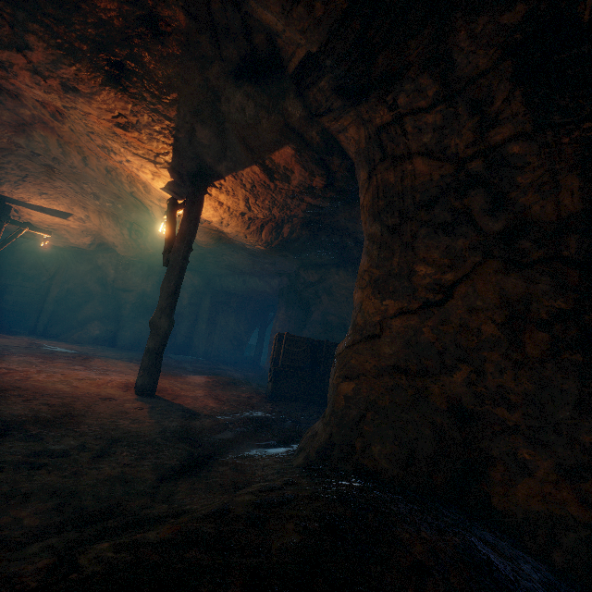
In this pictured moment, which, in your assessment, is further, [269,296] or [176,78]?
[269,296]

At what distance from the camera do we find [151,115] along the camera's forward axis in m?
5.19

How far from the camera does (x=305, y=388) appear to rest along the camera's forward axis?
24.8ft

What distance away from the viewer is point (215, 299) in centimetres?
1902

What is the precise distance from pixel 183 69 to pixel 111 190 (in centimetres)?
635

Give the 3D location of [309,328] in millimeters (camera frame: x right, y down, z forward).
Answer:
(633, 1550, 13969)

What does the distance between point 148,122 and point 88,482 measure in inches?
221

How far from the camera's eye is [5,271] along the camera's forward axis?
54.1 feet

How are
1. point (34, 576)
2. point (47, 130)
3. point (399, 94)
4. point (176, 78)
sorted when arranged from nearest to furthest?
point (34, 576), point (399, 94), point (176, 78), point (47, 130)

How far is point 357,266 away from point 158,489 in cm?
968

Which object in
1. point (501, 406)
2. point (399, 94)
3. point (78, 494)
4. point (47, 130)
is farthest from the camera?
point (47, 130)

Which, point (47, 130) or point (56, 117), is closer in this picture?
point (56, 117)

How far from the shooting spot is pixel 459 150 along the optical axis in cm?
348

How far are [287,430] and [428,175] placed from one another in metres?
4.21

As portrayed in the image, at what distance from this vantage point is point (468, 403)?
114 inches

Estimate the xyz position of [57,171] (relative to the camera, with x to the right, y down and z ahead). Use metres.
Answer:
(-7.30, -3.81, 9.07)

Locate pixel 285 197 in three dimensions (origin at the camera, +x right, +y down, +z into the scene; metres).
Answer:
(-0.25, -2.32, 6.98)

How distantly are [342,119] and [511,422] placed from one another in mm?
4419

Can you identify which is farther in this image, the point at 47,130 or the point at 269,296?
the point at 269,296

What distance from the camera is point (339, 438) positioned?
2.89 m

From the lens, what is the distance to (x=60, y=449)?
2.73 metres

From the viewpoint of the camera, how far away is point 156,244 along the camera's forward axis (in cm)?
1273

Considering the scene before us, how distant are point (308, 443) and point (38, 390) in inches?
167
